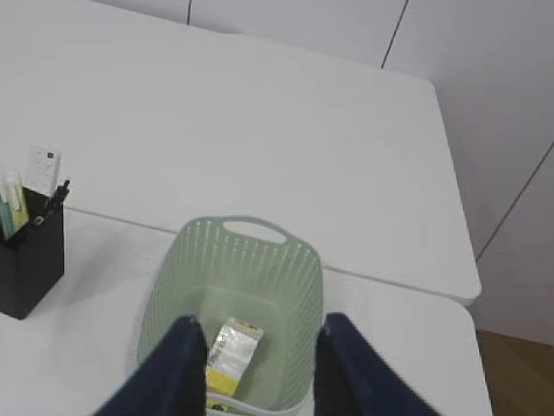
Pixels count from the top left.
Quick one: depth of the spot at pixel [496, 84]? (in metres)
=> 1.162 metres
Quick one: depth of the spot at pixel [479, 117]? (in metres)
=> 1.214 metres
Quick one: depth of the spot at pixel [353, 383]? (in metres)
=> 0.088 metres
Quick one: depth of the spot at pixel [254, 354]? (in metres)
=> 0.590 metres
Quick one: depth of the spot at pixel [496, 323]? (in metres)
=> 1.644 metres
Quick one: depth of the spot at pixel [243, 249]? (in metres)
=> 0.617 metres
